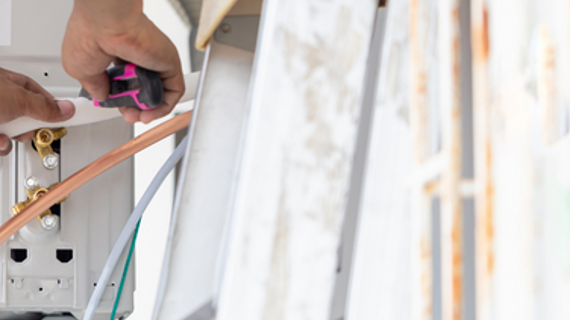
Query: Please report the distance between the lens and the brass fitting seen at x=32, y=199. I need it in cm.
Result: 172.4
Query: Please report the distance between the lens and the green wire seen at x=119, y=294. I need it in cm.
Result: 171.3
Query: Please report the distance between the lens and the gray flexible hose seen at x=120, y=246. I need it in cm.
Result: 160.5
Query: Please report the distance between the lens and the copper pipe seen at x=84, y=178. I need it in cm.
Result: 165.7
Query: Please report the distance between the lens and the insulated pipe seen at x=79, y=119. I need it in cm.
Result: 170.7
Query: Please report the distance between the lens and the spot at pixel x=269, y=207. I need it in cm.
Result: 107.8
